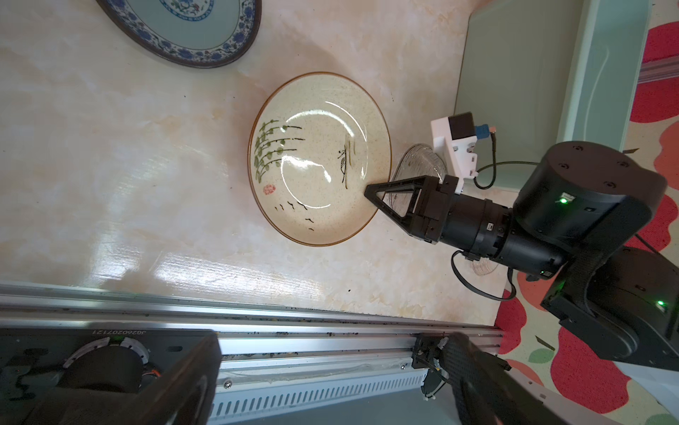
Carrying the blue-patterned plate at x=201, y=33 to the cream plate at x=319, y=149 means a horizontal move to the right in the frame.
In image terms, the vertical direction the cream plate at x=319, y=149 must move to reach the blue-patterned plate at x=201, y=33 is up.
